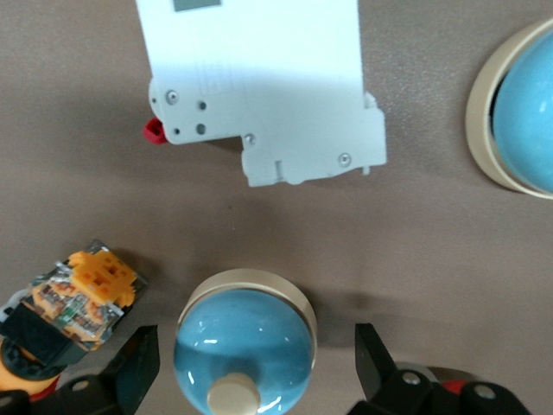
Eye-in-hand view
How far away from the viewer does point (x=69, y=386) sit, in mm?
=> 102 millimeters.
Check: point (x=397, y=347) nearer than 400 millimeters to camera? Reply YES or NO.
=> YES
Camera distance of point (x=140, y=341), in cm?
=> Roughly 13.2 centimeters.
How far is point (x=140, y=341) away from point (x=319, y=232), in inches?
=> Looks like 3.3 inches.
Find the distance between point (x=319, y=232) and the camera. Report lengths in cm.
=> Depth: 14.4 centimeters.
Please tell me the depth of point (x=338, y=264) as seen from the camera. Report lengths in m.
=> Roughly 0.147 meters.
